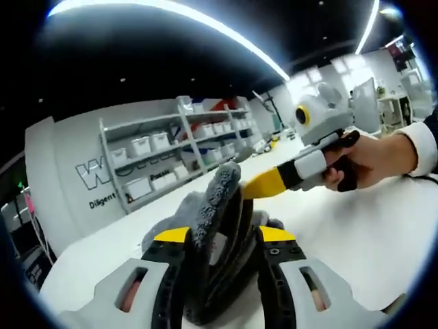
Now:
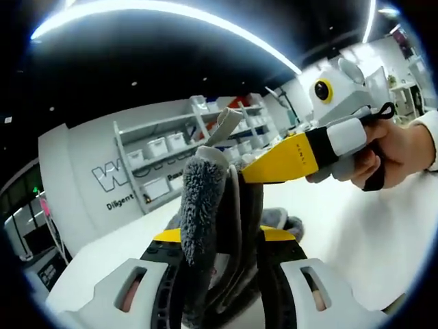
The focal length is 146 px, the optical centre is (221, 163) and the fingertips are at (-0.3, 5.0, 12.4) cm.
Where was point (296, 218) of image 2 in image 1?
[277, 220]
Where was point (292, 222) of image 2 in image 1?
[274, 224]
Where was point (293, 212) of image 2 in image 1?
[272, 214]
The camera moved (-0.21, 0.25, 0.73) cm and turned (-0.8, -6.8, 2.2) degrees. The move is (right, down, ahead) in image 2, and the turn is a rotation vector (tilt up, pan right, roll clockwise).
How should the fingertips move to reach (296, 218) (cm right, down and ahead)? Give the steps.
Same point in image 1: (277, 220)
Lens distortion: too large to triangulate
Estimated depth ≈ 17.0 cm
Right of the camera ≈ 10.3 cm
Down from the camera ≈ 7.5 cm
From the fingertips = (right, down, depth) - fingertips = (10.3, 7.5, 17.0) - (-0.3, 5.0, 12.4) = (10.6, 2.5, 4.6) cm
Is that point where the fingertips would close? no
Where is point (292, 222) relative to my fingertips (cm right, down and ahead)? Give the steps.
Same point in image 1: (274, 224)
Lens distortion: too large to triangulate
Estimated depth ≈ 16.6 cm
Right of the camera ≈ 9.4 cm
Down from the camera ≈ 7.8 cm
From the fingertips = (right, down, depth) - fingertips = (9.4, 7.8, 16.6) - (-0.3, 5.0, 12.4) = (9.7, 2.8, 4.2) cm
Is that point where the fingertips would close? no
